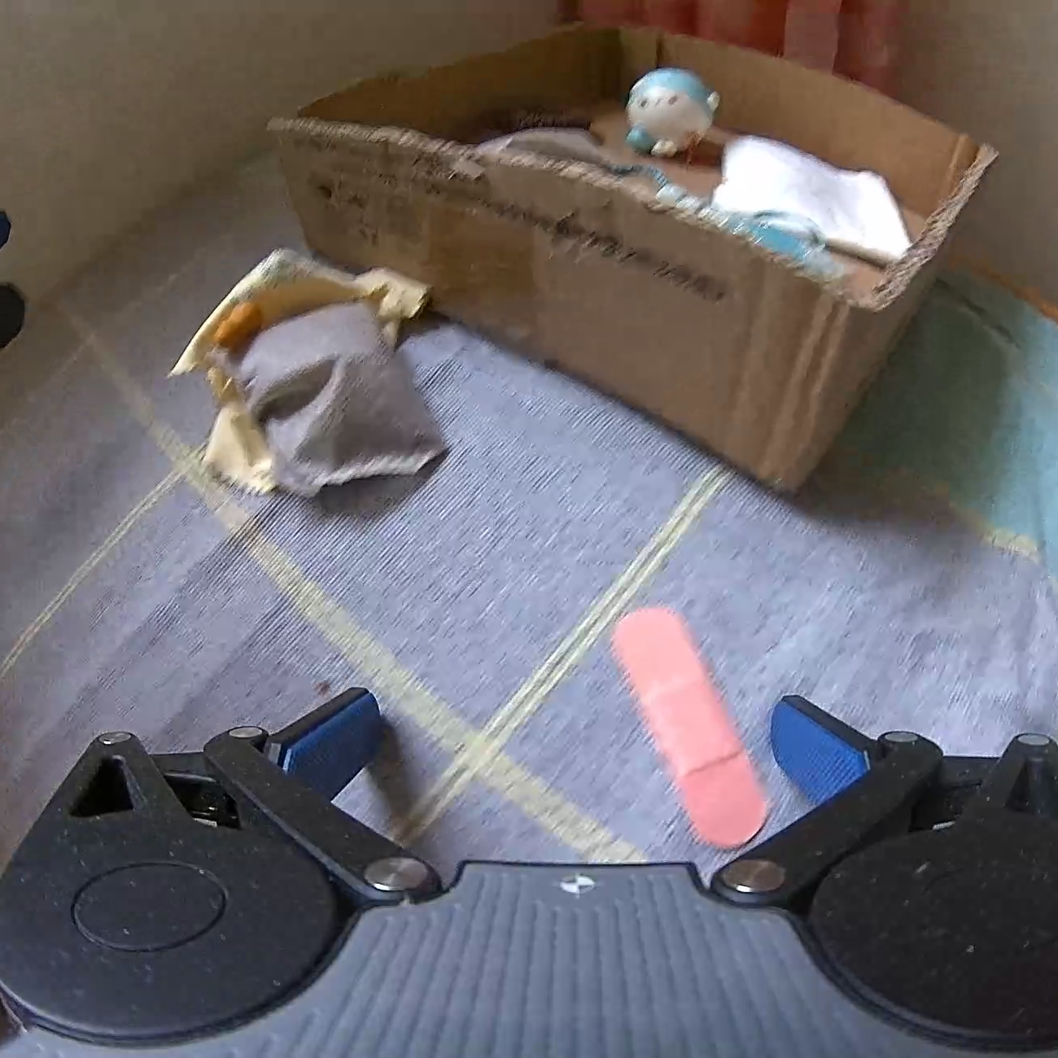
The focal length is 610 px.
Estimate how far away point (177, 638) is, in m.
0.160
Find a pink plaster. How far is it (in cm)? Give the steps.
Position in the image: (687, 723)
Edges: (653, 744), (728, 710)
Apparent size = sqrt((728 - 653)^2 + (744 - 710)^2) = 82 px
True size: about 2.1 cm
Distance from the camera = focal length * true size / apparent size = 610 * 2.1 / 82 = 15.6 cm
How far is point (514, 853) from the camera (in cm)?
13.6
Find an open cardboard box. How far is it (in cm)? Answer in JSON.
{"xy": [639, 276], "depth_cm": 14.8}
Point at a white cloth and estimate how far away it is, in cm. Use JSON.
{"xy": [808, 190], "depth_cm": 24.0}
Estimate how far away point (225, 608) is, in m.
0.165
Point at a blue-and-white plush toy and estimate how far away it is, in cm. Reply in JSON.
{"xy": [670, 102], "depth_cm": 24.3}
